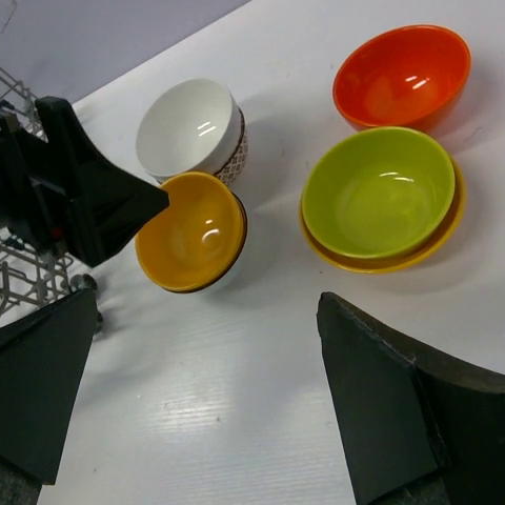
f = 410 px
How far in front of the end effector tip, along its axis, is the red bowl near x=403, y=79 in m? Digits only. -> 0.291
how far to the white bowl near x=190, y=128 from the fingertips
(Unit: m) Digits only. -> 0.340
For the lime bowl near x=377, y=195, what's the left/right correction for the gripper in m? Digits only. Positive means right. -> +0.142
